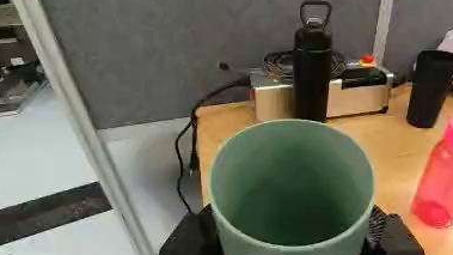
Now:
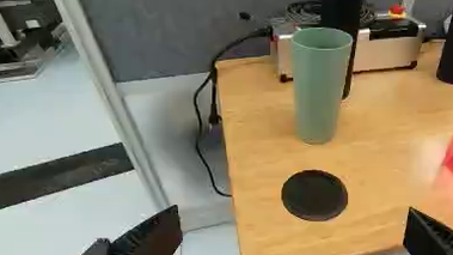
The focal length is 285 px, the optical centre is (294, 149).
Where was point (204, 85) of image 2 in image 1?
[186, 130]
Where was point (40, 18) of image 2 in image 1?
[25, 56]
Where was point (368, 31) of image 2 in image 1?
[340, 81]
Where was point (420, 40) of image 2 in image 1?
[389, 87]
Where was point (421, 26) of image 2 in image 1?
[389, 75]
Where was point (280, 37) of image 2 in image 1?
[256, 89]
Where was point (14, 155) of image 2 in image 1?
out of view
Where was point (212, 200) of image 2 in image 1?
hidden
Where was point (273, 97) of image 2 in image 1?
hidden
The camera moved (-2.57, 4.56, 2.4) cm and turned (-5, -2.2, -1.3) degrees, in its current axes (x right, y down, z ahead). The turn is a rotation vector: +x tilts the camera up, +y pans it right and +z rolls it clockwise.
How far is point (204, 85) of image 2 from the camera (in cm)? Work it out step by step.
Match in image 1: (186, 130)
Lens distortion: small
Without the rotation = (186, 130) rotated by (5, 2.2, 1.3) degrees = (198, 103)
Shift in y = 103 − 85 = 18 px
Pixels from centre = 103 − 149 = -46 px
Depth = (focal length × move down − pixels from centre × move ahead) ÷ shift = (285 × 4.56 − (-46) × 2.4) ÷ 18 = (1299.6 − (-110.4)) ÷ 18 = 1410 ÷ 18 = 78.3 cm
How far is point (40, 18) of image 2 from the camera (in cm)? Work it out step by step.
Match in image 1: (25, 56)
Lens distortion: too large to triangulate
Depth by eye ≈ 207.7 cm
